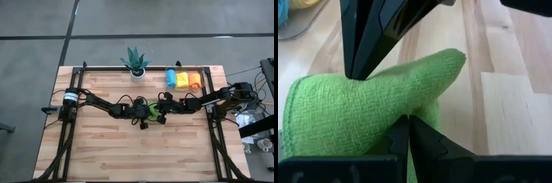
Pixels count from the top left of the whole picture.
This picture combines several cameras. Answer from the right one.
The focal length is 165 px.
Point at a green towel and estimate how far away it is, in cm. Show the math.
Location: (360, 117)
Edge pixels: (282, 125), (440, 94)
Apparent size = sqrt((440 - 282)^2 + (125 - 94)^2) = 161 px
True size ≈ 8.7 cm
Distance from the camera = focal length * true size / apparent size = 165 * 8.7 / 161 = 8.9 cm
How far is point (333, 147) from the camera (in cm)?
8.1
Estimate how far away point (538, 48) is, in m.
0.176
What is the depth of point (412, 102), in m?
0.089
